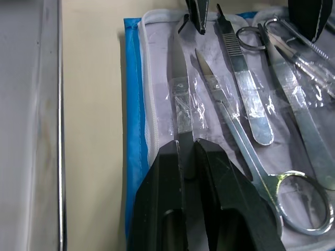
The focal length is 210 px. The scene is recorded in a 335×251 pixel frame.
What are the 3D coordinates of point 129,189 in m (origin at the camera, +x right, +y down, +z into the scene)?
(-0.018, 0.030, 0.095)

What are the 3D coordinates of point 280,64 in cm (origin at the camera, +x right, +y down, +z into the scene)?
(7.1, -3.8, 13.0)

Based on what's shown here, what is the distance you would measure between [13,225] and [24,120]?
60mm

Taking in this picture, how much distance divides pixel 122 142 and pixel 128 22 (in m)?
0.090

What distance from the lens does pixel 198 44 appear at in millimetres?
141

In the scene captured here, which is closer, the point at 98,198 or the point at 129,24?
the point at 98,198

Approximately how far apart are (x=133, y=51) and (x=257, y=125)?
3.55 inches

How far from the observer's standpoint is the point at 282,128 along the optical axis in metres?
0.110

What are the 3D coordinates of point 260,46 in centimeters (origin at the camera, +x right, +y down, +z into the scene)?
(6.2, -5.4, 14.1)

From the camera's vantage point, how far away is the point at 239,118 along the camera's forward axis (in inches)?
4.42

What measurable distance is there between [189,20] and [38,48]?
11.7 cm

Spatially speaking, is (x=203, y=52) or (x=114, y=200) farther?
(x=203, y=52)

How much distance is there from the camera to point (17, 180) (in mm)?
108

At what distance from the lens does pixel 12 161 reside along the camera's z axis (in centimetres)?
11.3

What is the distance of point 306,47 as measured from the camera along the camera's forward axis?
139 millimetres

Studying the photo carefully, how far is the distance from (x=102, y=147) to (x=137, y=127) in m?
0.023

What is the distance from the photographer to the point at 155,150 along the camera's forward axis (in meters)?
0.100

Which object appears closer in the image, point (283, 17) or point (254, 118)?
point (254, 118)

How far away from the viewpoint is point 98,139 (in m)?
0.117

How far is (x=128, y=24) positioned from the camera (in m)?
0.148

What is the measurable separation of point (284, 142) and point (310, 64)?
0.061 m
